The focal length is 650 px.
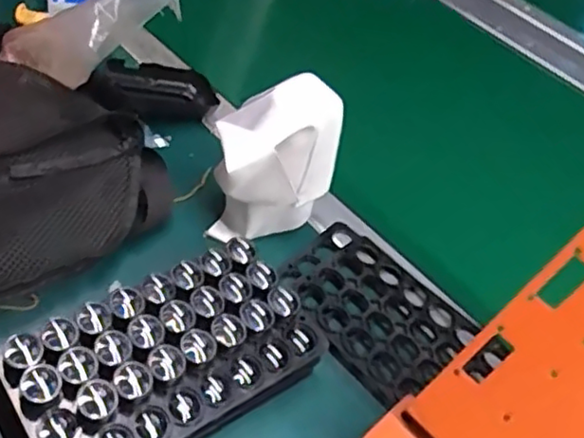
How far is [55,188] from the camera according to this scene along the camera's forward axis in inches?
18.31

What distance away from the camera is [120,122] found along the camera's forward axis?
0.512 m

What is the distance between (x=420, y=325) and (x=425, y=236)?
29.03 inches

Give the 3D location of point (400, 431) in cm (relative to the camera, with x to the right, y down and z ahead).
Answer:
(6.3, 12.9, 42.3)

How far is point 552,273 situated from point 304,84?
199 mm

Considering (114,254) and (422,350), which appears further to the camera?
(422,350)

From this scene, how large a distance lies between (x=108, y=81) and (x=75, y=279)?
20.0cm

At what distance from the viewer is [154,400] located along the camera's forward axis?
0.377 metres

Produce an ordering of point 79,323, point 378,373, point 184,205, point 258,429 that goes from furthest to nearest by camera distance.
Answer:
point 184,205 > point 378,373 > point 258,429 > point 79,323

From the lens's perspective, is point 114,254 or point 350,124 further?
point 350,124

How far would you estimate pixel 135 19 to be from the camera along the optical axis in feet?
1.742

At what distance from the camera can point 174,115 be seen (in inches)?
23.22

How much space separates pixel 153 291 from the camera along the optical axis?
16.15 inches

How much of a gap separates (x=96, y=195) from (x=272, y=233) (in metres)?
0.146

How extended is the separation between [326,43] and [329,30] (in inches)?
1.14

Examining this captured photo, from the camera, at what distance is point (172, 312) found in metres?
0.407

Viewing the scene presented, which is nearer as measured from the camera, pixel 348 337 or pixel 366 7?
pixel 348 337

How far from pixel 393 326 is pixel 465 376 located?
101mm

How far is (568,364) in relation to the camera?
1.298 ft

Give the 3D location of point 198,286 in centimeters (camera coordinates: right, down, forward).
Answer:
(-6.2, 4.5, 42.5)

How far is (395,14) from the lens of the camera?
0.979 metres

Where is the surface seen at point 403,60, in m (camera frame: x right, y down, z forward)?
(0.168, -0.249, 1.050)

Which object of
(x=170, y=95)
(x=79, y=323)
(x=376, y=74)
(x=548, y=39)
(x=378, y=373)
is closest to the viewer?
(x=79, y=323)
